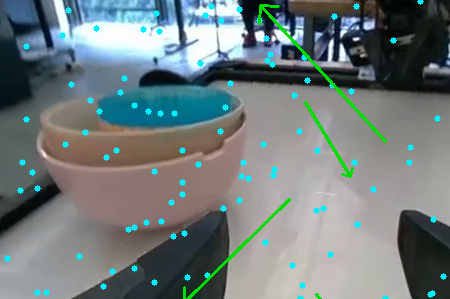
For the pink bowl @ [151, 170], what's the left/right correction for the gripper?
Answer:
left: 0.103 meters
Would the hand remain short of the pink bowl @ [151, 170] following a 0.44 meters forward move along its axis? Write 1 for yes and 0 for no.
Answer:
0
